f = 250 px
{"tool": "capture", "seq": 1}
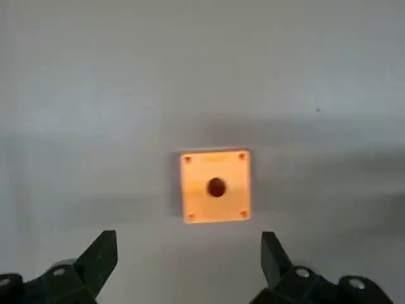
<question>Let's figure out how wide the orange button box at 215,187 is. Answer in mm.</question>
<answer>73</answer>
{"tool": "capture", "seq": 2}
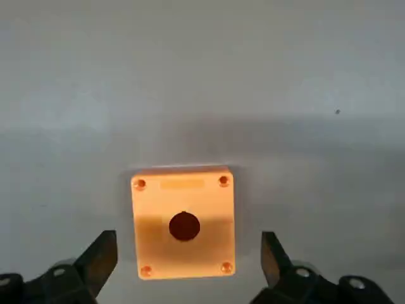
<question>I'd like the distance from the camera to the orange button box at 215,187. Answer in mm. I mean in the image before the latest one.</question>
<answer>265</answer>
